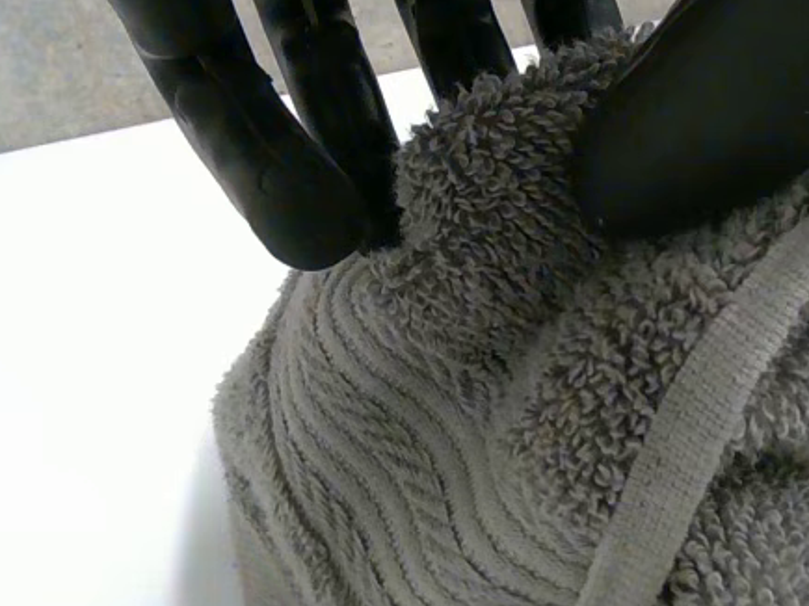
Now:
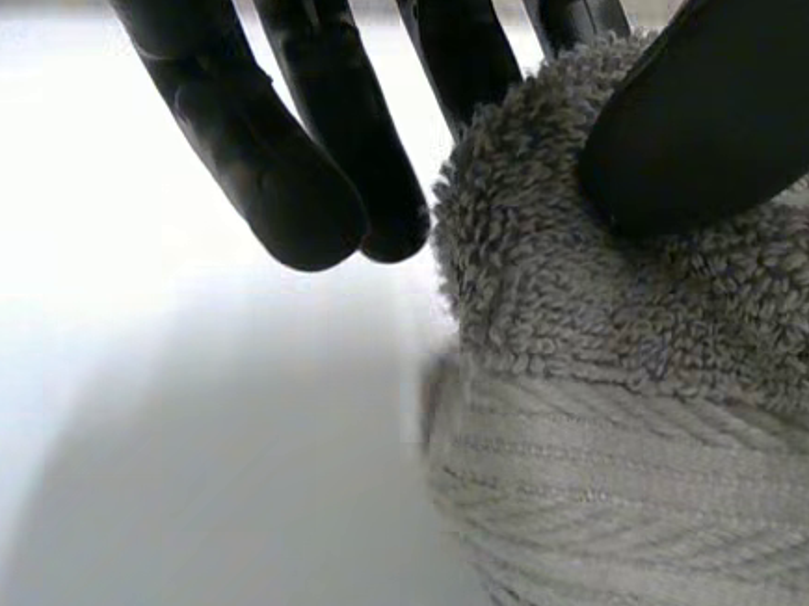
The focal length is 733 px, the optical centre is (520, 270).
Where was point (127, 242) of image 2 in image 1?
out of view
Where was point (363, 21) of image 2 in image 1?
hidden
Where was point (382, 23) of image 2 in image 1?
hidden
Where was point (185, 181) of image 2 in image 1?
[52, 293]
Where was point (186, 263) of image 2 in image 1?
[46, 366]
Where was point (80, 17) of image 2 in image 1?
out of view
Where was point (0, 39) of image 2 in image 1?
out of view
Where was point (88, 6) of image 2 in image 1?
out of view
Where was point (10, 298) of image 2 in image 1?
out of view
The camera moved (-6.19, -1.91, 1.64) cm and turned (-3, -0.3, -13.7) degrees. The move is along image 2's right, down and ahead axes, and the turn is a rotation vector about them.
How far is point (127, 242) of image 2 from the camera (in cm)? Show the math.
Match in image 1: out of view, so can't triangulate
Depth by eye: about 27.1 cm
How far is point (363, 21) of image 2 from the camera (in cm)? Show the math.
Match in image 1: hidden, so can't triangulate
Depth by eye: about 57.5 cm
